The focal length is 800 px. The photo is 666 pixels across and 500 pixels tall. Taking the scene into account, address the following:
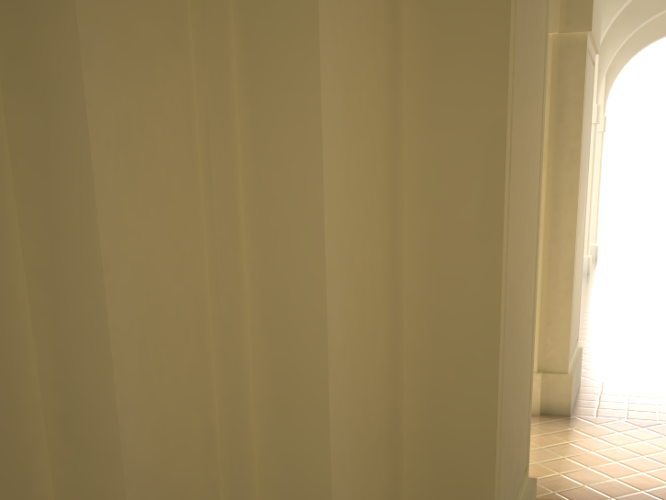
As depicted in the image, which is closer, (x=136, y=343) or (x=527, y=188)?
(x=136, y=343)

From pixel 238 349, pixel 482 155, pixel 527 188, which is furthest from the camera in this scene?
pixel 527 188

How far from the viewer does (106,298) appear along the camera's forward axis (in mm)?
2215

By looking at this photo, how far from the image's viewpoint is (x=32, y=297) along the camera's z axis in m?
2.29

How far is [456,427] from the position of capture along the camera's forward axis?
12.2 ft

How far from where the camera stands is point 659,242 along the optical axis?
1167 inches

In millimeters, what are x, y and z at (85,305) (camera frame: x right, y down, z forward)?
(-672, 152, 2236)

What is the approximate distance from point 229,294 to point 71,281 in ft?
2.15

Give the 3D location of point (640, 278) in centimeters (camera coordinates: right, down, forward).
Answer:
(733, 65, 1907)

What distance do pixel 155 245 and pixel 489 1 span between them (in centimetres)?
187

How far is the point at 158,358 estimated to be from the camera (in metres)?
2.44

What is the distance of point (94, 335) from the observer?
2.23 meters

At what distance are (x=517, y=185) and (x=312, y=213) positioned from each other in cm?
147

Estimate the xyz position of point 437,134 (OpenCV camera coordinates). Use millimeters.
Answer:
(455, -491, 3640)

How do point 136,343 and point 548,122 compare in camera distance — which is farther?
point 548,122

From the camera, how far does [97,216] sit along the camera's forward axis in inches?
86.4

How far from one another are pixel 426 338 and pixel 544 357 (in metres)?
4.62

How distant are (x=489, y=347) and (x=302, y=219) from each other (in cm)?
127

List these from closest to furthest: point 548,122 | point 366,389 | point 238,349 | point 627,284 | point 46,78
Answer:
1. point 46,78
2. point 238,349
3. point 366,389
4. point 548,122
5. point 627,284

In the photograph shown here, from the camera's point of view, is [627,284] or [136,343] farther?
[627,284]

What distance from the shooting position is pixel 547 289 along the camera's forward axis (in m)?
7.92

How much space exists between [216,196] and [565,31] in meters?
5.82

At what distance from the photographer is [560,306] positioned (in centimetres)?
788
